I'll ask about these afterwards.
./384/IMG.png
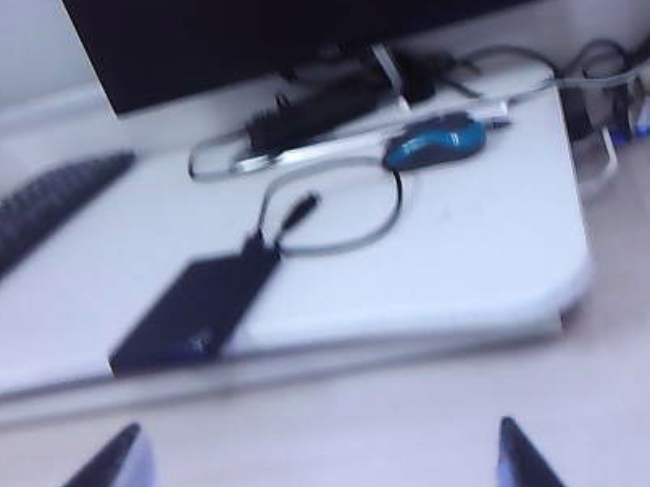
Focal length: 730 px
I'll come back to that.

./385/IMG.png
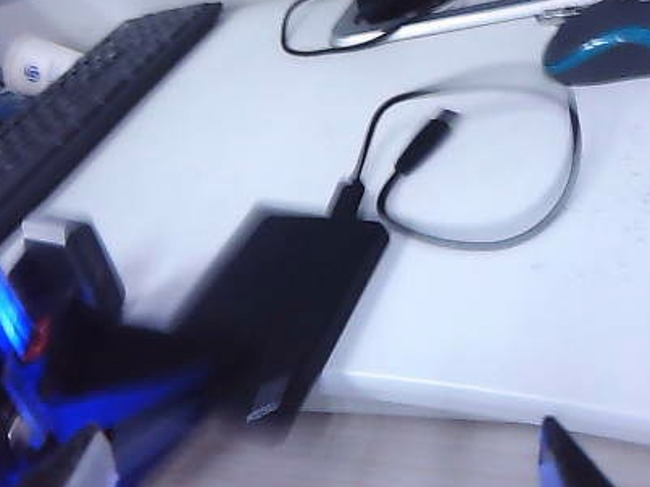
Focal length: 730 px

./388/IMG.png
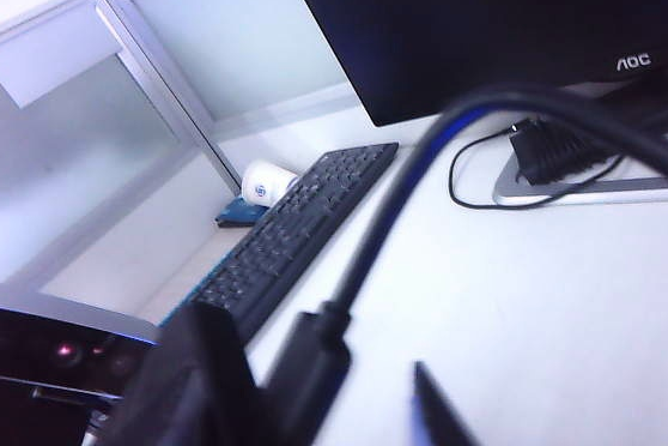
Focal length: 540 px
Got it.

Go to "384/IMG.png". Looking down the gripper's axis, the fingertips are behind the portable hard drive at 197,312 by 12.0 inches.
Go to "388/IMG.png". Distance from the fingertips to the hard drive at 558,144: 17.3 inches.
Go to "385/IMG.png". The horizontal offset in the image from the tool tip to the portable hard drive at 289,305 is 1.8 inches to the left.
